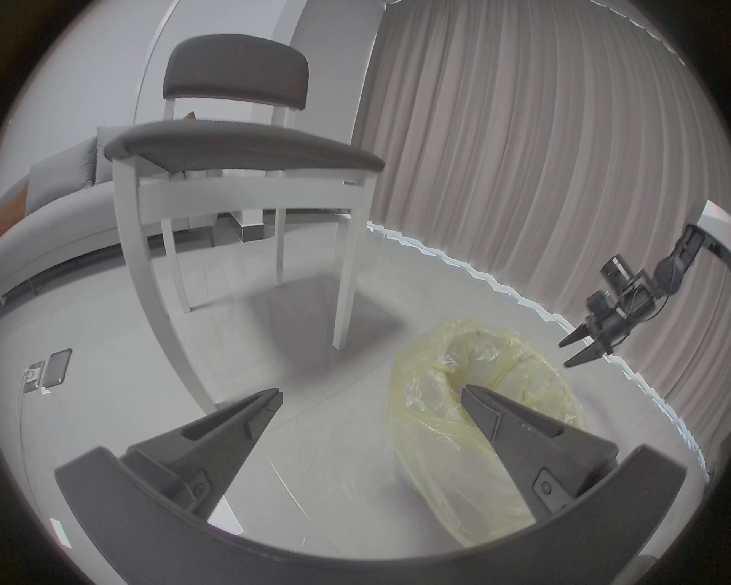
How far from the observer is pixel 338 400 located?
0.38 m

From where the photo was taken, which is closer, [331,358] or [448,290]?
[331,358]

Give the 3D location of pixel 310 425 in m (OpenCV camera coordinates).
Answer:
(-0.105, 0.249, 0.325)

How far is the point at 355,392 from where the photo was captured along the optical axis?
0.41 meters

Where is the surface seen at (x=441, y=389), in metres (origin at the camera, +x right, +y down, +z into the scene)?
(0.073, 0.093, 0.174)

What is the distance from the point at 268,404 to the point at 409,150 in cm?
187.7

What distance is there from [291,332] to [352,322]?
0.19 meters

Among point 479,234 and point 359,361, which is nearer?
point 359,361

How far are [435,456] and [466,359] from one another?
5.96 inches

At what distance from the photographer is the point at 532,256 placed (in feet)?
3.35

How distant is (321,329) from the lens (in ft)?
1.84

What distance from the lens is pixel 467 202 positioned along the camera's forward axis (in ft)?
4.01

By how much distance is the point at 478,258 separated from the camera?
1.28 m

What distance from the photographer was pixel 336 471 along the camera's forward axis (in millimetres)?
262

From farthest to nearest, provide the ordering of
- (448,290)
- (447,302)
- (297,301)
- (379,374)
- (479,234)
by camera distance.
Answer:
1. (479,234)
2. (448,290)
3. (447,302)
4. (297,301)
5. (379,374)

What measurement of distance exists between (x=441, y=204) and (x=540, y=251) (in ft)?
2.52

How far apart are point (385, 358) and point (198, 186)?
51.4cm

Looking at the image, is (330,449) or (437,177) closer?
(330,449)

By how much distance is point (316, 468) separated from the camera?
259mm

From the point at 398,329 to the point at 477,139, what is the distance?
1.48 metres

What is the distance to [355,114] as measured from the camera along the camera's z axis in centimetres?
167.3

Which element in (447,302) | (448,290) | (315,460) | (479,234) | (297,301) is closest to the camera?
(315,460)

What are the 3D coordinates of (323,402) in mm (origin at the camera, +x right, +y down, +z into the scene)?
(-89, 225, 372)
